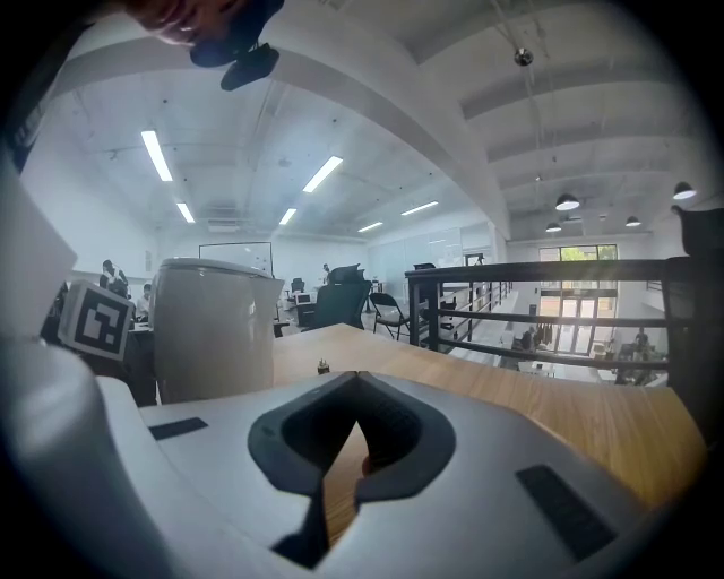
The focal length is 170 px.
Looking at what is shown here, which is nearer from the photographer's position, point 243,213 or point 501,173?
point 501,173

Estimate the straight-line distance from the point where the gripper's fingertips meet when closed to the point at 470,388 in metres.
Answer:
0.348

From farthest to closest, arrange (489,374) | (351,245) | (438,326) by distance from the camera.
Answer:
(351,245)
(438,326)
(489,374)

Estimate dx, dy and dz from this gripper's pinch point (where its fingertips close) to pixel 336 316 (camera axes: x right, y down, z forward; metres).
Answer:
(-0.181, 0.162, 1.188)

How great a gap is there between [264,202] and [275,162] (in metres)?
1.804

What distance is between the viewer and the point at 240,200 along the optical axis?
152.84 inches

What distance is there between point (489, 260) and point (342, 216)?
17.954 ft

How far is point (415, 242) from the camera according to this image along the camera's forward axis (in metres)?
5.718

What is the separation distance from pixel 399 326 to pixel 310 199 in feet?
15.624

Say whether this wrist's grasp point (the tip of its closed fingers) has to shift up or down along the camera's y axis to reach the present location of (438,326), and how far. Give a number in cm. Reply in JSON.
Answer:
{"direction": "down", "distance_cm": 17.0}

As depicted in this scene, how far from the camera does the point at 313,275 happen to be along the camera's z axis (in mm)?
6313

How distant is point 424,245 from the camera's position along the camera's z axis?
554.7 cm

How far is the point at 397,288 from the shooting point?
6.310m

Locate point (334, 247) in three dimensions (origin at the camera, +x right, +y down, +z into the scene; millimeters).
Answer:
(-1063, -1640, 6657)

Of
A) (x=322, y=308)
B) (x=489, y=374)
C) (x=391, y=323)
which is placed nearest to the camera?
(x=489, y=374)

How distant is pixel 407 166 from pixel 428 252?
2832 millimetres

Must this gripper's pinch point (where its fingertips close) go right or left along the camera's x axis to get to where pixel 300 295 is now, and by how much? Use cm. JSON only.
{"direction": "left", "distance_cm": 130.4}

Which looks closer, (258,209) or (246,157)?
(246,157)

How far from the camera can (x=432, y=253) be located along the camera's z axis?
5428 mm

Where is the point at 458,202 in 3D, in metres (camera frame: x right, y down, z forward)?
(3.057, -2.669, 4.602)

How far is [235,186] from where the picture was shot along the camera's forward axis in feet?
10.530

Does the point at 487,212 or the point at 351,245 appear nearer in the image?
the point at 487,212

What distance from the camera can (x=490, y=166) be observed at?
299.1cm

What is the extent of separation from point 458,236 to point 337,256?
444.9cm

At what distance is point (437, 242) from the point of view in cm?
528.6

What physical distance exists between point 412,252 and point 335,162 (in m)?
4.258

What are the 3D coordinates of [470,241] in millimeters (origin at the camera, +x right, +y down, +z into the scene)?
(3482, -1495, 4824)
